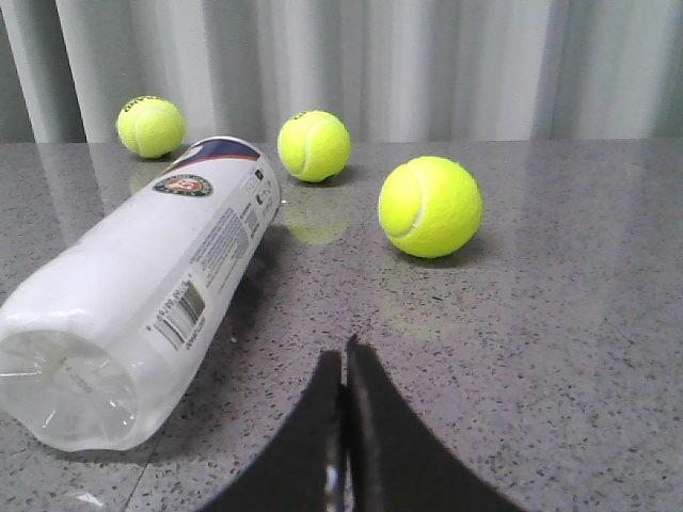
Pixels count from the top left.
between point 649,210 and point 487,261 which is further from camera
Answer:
point 649,210
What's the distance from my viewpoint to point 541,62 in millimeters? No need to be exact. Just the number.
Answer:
591
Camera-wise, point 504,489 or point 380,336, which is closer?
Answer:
point 504,489
